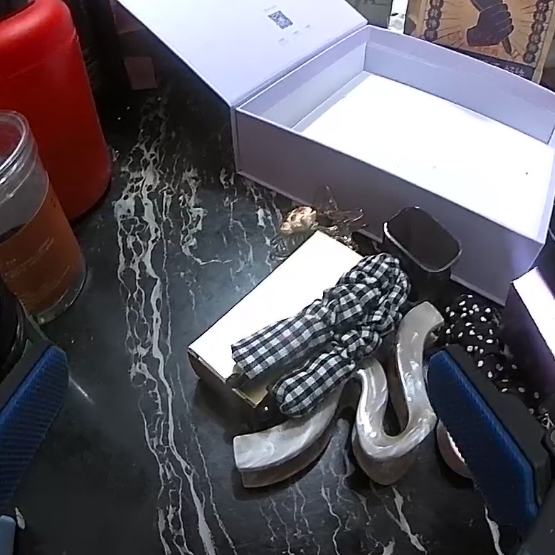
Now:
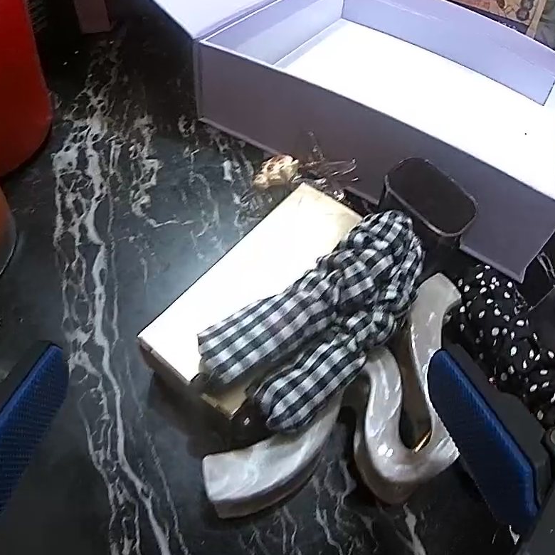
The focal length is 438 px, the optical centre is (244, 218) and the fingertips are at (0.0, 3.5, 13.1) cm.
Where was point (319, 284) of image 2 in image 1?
[320, 309]
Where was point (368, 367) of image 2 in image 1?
[361, 373]
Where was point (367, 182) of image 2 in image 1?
[374, 227]
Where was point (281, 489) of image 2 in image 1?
[291, 462]
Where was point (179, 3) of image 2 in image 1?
[217, 75]
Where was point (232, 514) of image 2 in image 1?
[254, 484]
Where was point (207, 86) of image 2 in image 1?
[243, 147]
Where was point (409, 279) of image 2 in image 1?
[394, 306]
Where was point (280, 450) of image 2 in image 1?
[291, 431]
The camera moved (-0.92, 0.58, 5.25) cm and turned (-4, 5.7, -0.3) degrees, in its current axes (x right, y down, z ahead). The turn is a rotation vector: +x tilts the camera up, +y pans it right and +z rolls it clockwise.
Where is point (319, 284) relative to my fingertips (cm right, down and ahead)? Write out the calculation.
In image 1: (320, 309)
Lens distortion: small
Without the rotation = (320, 309) rotated by (4, -5.7, 0.3) degrees = (275, 277)
Disparity in x = 275 − 319 = -44 px
Pixels from centre = 275 − 244 = 31 px
Depth = (focal length × move right − pixels from centre × move ahead) / disparity = (438 × (-0.92) − 31 × 5.25) / (-44) = (-402.96 − 162.75) / (-44) = -565.71 / (-44) = 12.9 cm
Right of the camera = (x − centre x) × depth / focal length = (319 − 244) × 12.9 / 438 = 2.2 cm
Down from the camera = (y − centre y) × depth / focal length = (284 − 218) × 12.9 / 438 = 1.9 cm
Offset = (right, down, depth) − fingertips = (2.2, 1.9, 12.9) − (0.0, 3.5, 13.1) = (2.2, -1.6, -0.2) cm
If I closed now, would that point be between the fingertips? maybe
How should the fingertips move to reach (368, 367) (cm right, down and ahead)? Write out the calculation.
In image 1: (361, 373)
Lens distortion: significant, but it mostly cancels in the depth
Without the rotation = (361, 373) rotated by (4, -5.7, 0.3) degrees = (313, 337)
Disparity in x = 313 − 368 = -55 px
Pixels from centre = 313 − 244 = 69 px
Depth = (focal length × move right − pixels from centre × move ahead) / disparity = (438 × (-0.92) − 69 × 5.25) / (-55) = (-402.96 − 362.25) / (-55) = -765.21 / (-55) = 13.9 cm
Right of the camera ≈ 4.3 cm
Down from the camera ≈ 5.1 cm
Offset = (right, down, depth) − fingertips = (4.3, 5.1, 13.9) − (0.0, 3.5, 13.1) = (4.3, 1.6, 0.8) cm
If I closed now, would that point be between the fingertips? maybe
